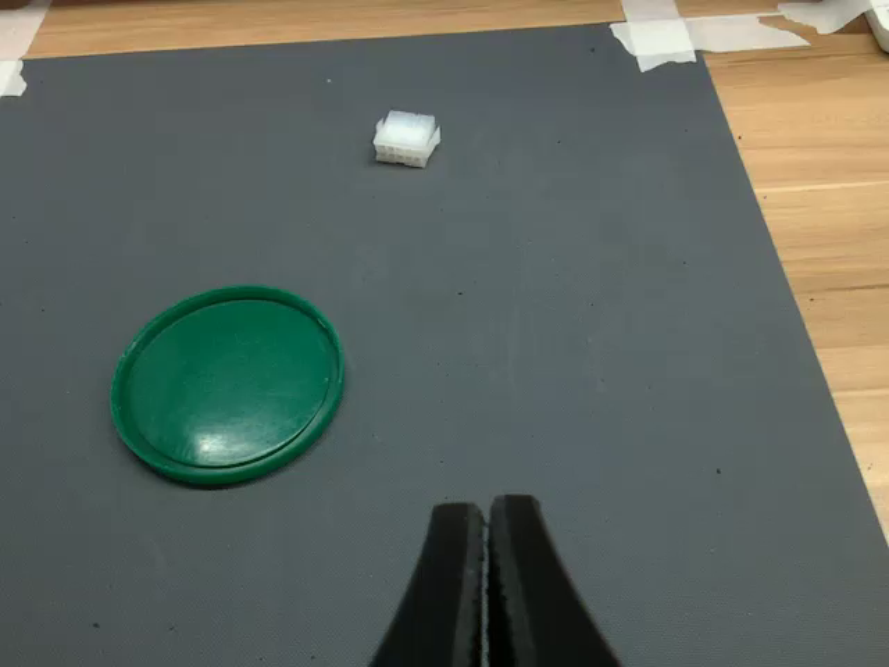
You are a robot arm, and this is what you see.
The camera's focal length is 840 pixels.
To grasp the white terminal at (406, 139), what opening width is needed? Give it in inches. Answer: Approx. 1.2 in
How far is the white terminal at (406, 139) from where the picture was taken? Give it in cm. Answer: Approx. 40.1 cm
